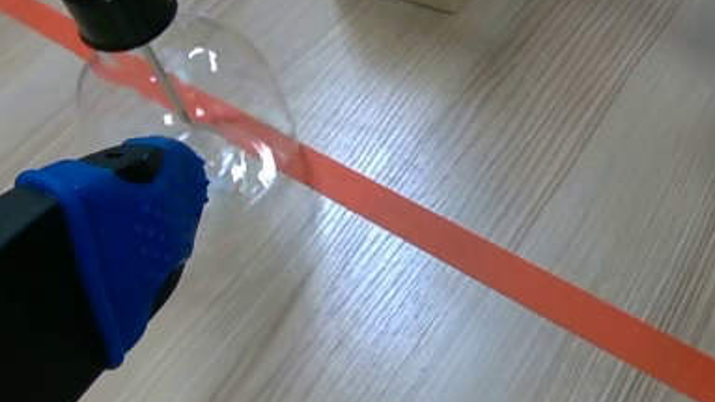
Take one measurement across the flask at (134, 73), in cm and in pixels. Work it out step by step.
Actual size ≈ 7.1 cm
Edges: (79, 118), (205, 18)
Apparent size = sqrt((205 - 79)^2 + (118 - 18)^2) = 161 px
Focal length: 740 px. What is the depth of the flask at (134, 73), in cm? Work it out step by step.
Depth = focal length * actual size / apparent size = 740 * 7.1 / 161 = 32.6 cm
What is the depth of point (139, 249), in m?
0.097
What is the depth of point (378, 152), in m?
0.385
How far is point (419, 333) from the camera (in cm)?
32.5
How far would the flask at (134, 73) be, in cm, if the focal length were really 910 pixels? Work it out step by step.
Depth = focal length * actual size / apparent size = 910 * 7.1 / 161 = 40.1 cm
